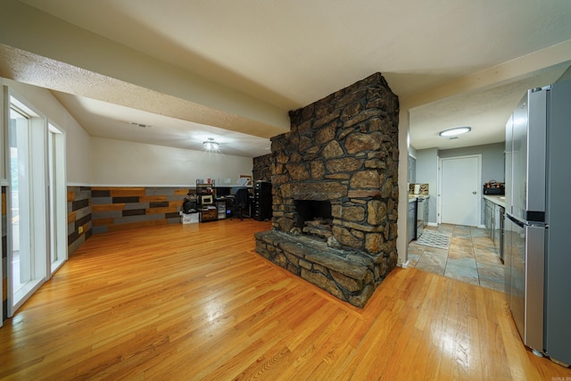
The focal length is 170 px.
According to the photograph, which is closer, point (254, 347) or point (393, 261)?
point (254, 347)

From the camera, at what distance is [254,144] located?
4.57 metres

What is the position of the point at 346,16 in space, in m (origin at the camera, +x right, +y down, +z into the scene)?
(0.40, -1.13, 1.12)

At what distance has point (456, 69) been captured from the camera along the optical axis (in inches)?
63.6

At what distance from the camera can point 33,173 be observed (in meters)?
1.81

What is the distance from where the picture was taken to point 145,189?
441 cm

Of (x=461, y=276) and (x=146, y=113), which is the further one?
(x=146, y=113)

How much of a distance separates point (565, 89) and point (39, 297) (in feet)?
13.7

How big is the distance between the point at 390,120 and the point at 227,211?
16.0ft

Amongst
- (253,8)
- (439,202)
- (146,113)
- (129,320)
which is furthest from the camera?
(439,202)

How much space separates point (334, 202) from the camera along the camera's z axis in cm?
206

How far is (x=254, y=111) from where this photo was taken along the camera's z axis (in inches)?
84.4

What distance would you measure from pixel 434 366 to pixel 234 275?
5.86ft

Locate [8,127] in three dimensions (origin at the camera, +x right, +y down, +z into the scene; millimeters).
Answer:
(-2106, -482, 1310)

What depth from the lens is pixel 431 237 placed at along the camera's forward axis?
351 cm

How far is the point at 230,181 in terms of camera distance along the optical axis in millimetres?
5891

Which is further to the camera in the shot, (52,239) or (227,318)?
(52,239)

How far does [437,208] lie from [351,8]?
18.1ft

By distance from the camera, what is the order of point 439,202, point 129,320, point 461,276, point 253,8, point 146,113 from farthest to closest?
1. point 439,202
2. point 146,113
3. point 461,276
4. point 129,320
5. point 253,8

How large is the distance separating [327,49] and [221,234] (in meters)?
3.60

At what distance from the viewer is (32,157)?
179 centimetres

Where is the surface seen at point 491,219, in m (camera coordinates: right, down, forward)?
(3.88, 0.56, 3.25)

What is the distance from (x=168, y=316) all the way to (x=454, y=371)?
1.93m
